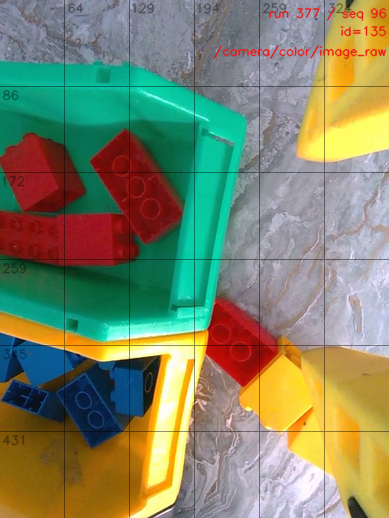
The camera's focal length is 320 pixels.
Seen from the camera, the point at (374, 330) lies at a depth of 19.2 centimetres.
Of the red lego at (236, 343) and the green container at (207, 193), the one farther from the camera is the red lego.
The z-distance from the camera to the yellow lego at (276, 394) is 17.9 centimetres.
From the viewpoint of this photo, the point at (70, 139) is 22.2 centimetres away.
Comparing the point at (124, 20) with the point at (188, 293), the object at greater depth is the point at (124, 20).
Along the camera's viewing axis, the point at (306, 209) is 19.3 centimetres out.
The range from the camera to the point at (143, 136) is 20.4 centimetres.
